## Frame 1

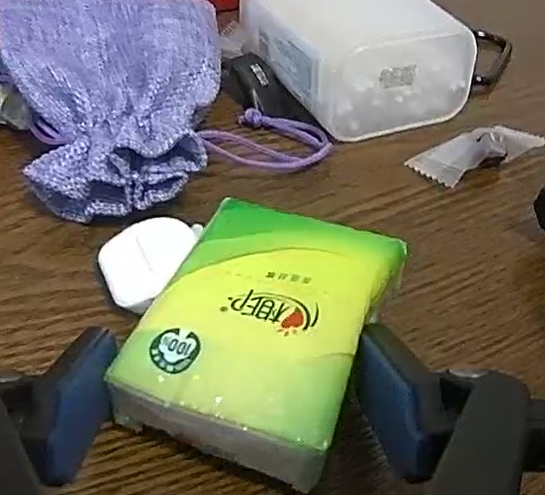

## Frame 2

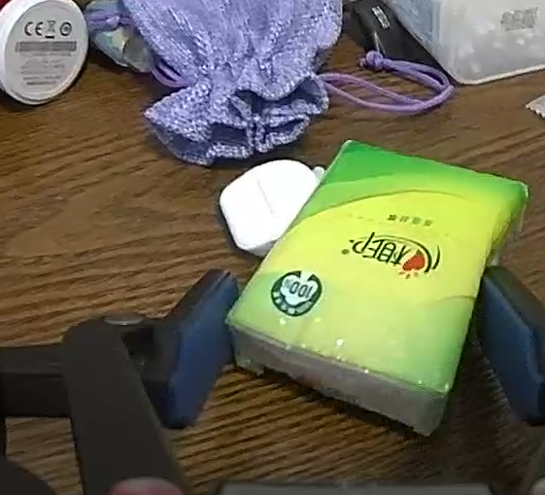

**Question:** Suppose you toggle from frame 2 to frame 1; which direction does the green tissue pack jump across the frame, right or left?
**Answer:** left

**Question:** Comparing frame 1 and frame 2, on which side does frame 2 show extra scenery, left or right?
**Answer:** left

